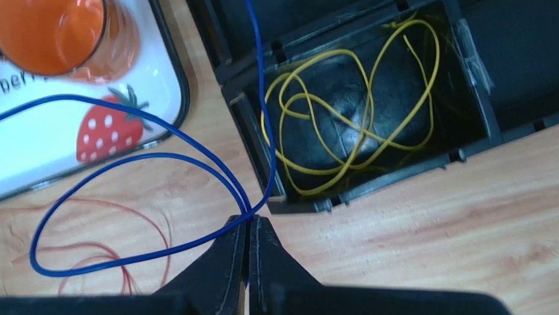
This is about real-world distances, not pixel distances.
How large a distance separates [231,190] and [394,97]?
171 millimetres

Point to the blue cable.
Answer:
[73,98]

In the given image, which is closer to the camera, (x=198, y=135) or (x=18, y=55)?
(x=18, y=55)

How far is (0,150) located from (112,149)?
116mm

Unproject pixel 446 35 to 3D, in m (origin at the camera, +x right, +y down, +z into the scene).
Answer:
(0.117, -0.086, 0.290)

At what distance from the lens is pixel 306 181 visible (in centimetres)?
34.8

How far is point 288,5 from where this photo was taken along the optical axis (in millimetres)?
356

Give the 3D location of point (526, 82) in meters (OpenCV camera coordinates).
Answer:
(0.220, -0.066, 0.370)

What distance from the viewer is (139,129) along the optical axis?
362mm

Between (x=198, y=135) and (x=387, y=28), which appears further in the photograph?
(x=198, y=135)

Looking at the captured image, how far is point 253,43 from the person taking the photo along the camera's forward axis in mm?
357

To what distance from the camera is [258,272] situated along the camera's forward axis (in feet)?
0.286

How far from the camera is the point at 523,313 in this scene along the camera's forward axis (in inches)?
15.25

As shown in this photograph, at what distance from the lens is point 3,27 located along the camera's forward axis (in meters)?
0.275

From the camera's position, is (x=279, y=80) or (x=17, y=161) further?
(x=17, y=161)

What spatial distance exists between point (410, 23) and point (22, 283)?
447mm

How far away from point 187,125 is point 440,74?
222mm

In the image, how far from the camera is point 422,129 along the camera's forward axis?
0.359m
